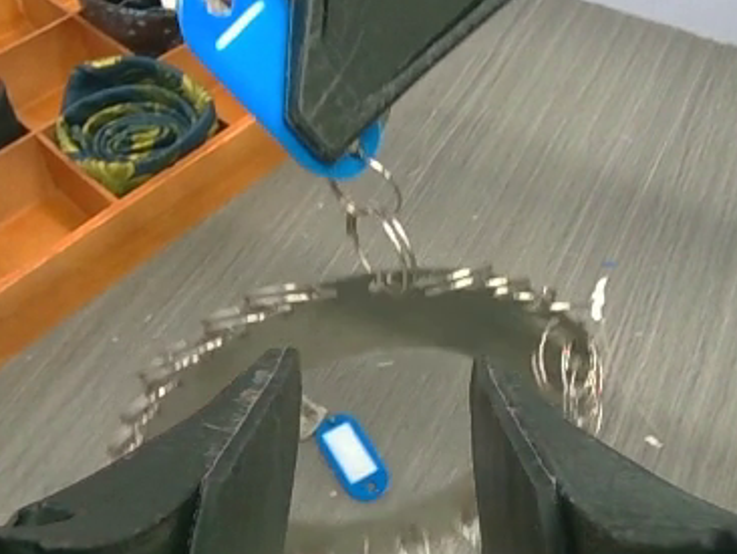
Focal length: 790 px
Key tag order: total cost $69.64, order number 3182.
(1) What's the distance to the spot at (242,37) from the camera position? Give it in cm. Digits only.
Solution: 14.8
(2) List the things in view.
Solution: In view are an orange divided tray with a rolled patterned cloth, blue tags, metal rings, a shiny metal chain, dark gripper fingers and a grey streaked surface.
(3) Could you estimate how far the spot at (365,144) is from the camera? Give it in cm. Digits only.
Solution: 15.9
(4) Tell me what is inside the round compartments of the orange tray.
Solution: The tray's compartments are rectangular rather than round, and one of them holds a rolled-up patterned cloth.
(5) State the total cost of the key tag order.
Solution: The total cost of the key tag order is $69.64.
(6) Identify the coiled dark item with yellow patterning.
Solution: It looks like a rolled-up piece of patterned fabric, possibly a tie or scarf.
